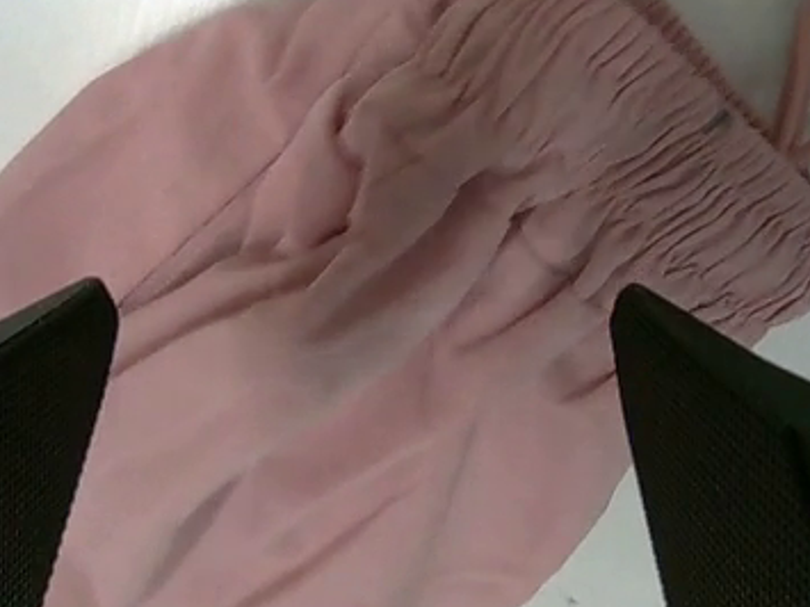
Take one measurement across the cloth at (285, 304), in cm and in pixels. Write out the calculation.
Actual size ≈ 19.6 cm
Edges: (96, 79), (530, 594)
Apparent size = √((530 − 96)² + (594 − 79)²) = 673 px
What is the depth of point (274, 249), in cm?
24.1
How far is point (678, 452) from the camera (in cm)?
11.8
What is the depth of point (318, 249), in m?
0.235
